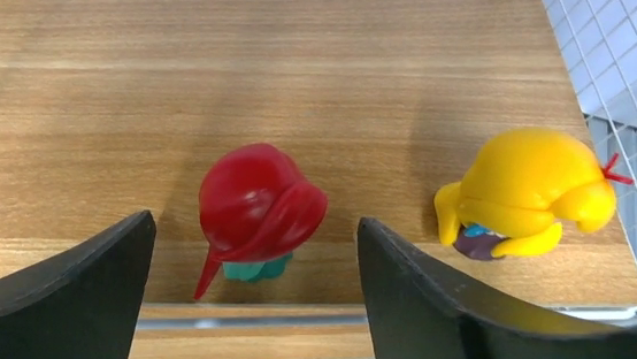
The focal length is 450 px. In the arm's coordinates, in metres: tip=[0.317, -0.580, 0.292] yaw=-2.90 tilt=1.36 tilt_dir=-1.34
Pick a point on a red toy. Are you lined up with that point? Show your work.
Red toy: at (255, 205)
Going straight down, the gripper lands at: (254, 224)
Offset right in the picture ≈ 0.000 m
Offset up in the picture ≈ -0.006 m (as if seen from straight overhead; perspective puts the point's pixel above the landing spot)
Picture right, in the arm's axes = (cos(yaw), sin(yaw)) = (cos(-2.90), sin(-2.90)) = (-0.971, -0.239)
Picture up, in the arm's axes = (-sin(yaw), cos(yaw)) = (0.239, -0.971)
Move = offset right × picture right + offset up × picture up = 0.000 × (-0.971, -0.239) + (-0.006) × (0.239, -0.971) = (-0.001, 0.006) m
Goal = tip + move = (0.317, -0.580) + (-0.001, 0.006) = (0.316, -0.574) m
Distance to move = √((-0.001)² + 0.006²) = 0.006 m
Lined up (within 0.02 m)? 0.006 < 0.02, so yes
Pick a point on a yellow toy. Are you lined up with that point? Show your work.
Yellow toy: at (526, 189)
Going straight down, the gripper lands at: (254, 224)
Offset right in the picture ≈ 0.074 m
Offset up in the picture ≈ 0.000 m
Picture right, in the arm's axes = (cos(yaw), sin(yaw)) = (cos(-2.90), sin(-2.90)) = (-0.971, -0.239)
Picture up, in the arm's axes = (-sin(yaw), cos(yaw)) = (0.239, -0.971)
Move = offset right × picture right + offset up × picture up = 0.074 × (-0.971, -0.239) + 0.000 × (0.239, -0.971) = (-0.072, -0.018) m
Goal = tip + move = (0.317, -0.580) + (-0.072, -0.018) = (0.245, -0.598) m
Distance to move = √((-0.072)² + (-0.018)²) = 0.074 m
Lined up (within 0.02 m)? 0.074 ≥ 0.02, so no
